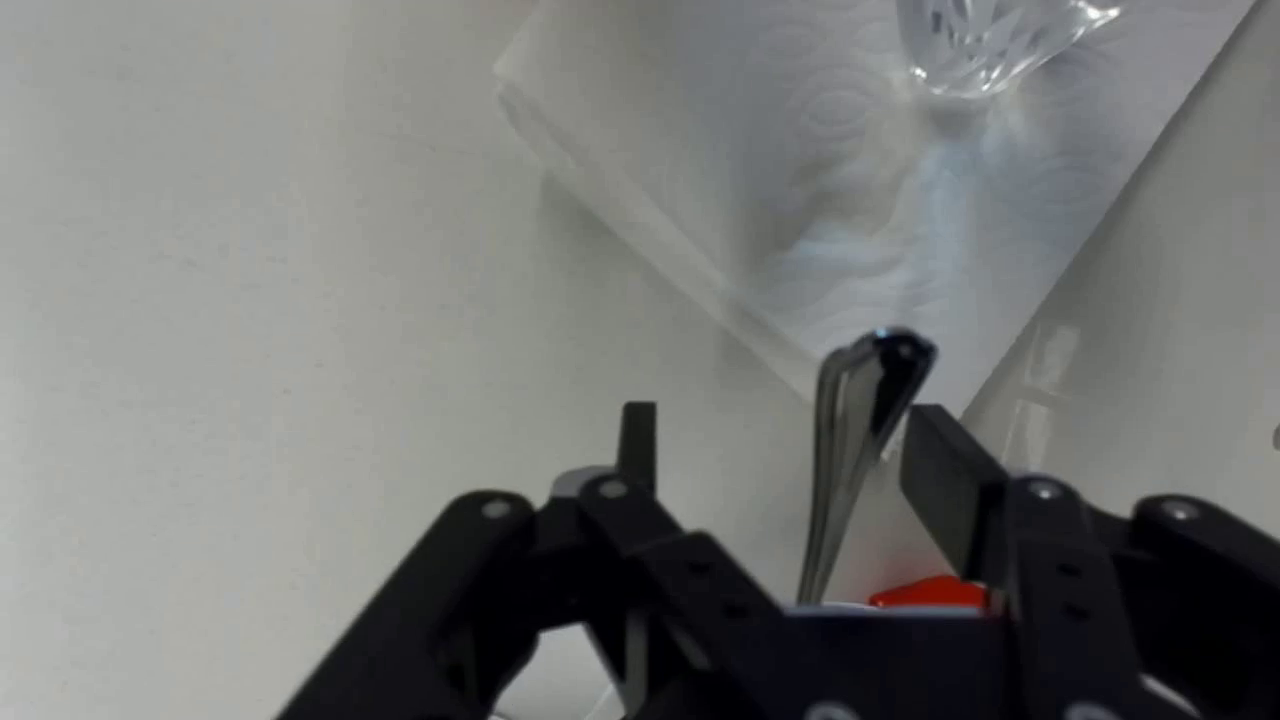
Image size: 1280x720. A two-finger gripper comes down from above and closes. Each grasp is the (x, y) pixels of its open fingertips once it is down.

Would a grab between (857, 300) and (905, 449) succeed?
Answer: Yes

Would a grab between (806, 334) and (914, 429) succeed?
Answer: Yes

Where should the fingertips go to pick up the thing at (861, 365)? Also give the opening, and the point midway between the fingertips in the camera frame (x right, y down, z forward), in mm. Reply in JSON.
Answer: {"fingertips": [[813, 332], [912, 426]], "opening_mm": 47, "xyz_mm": [70, 6, 236]}

